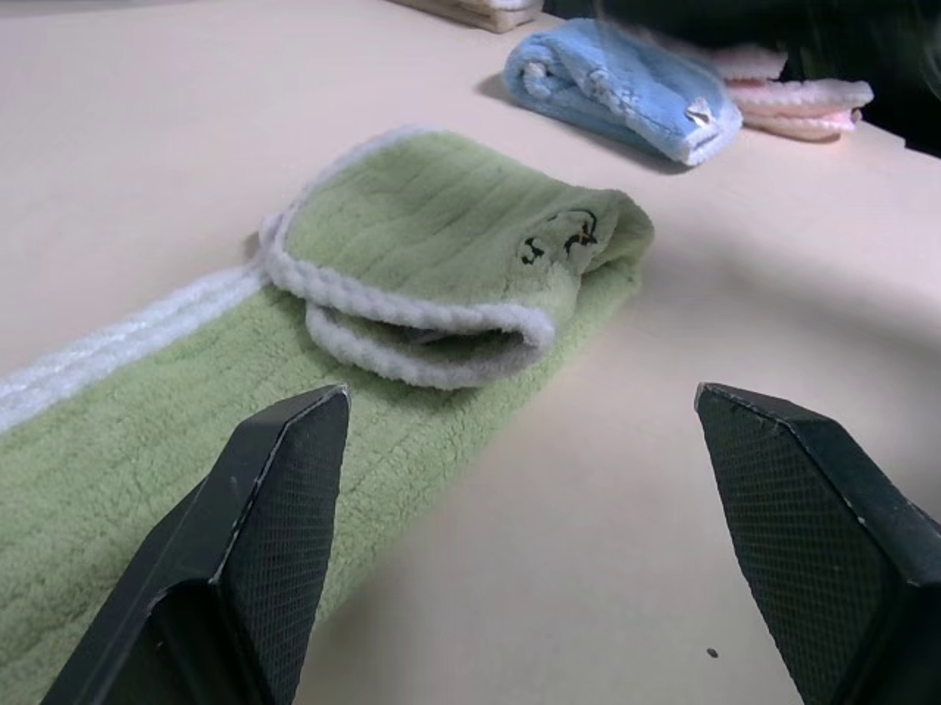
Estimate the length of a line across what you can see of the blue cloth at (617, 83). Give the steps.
Actual size ≈ 16.8 cm
Opposite edges: (517, 48), (740, 127)
Size in the image = sqrt((740 - 517)^2 + (127 - 48)^2) = 237 px
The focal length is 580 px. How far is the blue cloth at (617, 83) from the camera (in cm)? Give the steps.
Depth = focal length * actual size / size in the image = 580 * 16.8 / 237 = 41.1 cm
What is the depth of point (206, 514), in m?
0.063
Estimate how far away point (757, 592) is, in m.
0.084
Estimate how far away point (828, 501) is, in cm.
6.6
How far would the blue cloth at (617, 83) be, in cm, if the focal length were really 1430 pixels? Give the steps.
Depth = focal length * actual size / size in the image = 1430 * 16.8 / 237 = 101.4 cm
